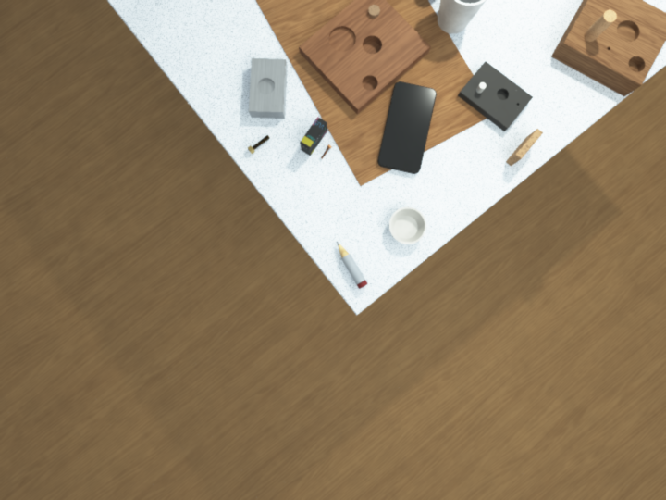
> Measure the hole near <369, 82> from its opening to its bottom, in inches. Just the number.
0.5
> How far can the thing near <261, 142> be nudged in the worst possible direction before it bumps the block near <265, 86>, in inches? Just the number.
1.3
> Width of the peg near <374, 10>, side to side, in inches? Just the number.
0.8
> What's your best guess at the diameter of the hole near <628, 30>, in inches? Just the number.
1.5
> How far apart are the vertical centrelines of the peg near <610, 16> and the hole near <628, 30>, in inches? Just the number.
2.5
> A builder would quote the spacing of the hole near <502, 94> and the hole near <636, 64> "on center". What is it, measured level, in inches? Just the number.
8.6
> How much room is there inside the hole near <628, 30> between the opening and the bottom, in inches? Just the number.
0.4
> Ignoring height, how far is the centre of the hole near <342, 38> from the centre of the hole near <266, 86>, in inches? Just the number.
6.1
